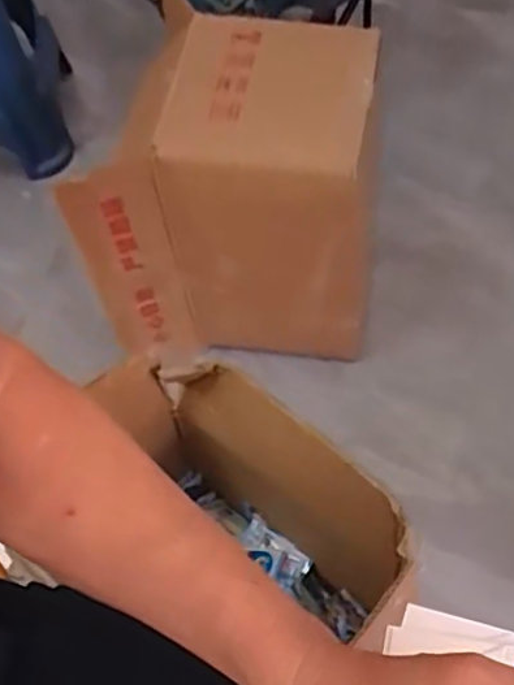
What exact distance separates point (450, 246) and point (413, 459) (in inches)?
18.35

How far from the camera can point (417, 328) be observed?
1.403 m

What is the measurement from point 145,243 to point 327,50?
33.5 cm

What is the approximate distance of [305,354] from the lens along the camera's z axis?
1.229 meters

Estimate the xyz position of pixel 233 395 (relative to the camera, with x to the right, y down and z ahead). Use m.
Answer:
(-0.023, 0.062, 0.828)

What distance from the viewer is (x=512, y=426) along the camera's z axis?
117.0 centimetres

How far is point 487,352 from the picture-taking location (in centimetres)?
129.2

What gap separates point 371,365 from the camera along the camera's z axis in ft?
3.932

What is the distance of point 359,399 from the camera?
119.3cm

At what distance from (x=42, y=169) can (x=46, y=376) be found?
1.188 m

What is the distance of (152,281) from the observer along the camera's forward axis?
44.90 inches

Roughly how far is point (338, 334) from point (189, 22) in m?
0.442

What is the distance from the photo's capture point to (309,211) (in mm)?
964

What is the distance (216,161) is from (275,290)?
173 mm

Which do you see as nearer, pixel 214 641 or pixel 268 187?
pixel 214 641

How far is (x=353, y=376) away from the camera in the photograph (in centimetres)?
121.1

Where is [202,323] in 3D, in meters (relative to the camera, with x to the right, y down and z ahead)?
(-0.076, -0.018, 1.164)

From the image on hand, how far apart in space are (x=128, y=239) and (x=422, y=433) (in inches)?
19.79

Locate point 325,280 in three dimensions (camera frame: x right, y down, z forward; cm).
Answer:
(9.4, -7.2, 103.0)
